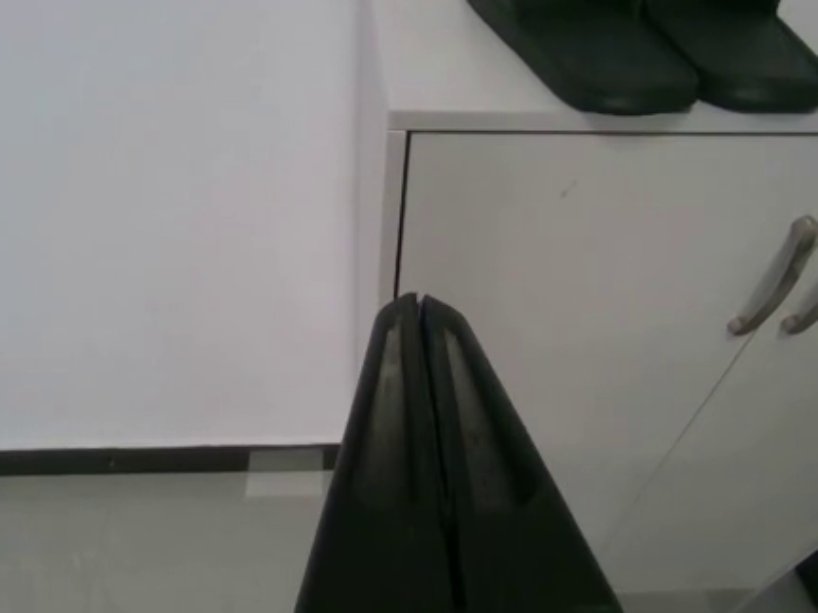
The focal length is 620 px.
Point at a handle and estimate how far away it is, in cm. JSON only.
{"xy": [777, 284], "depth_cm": 34.1}
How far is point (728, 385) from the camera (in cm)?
42.2
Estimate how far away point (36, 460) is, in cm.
87.1
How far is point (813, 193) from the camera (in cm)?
30.5
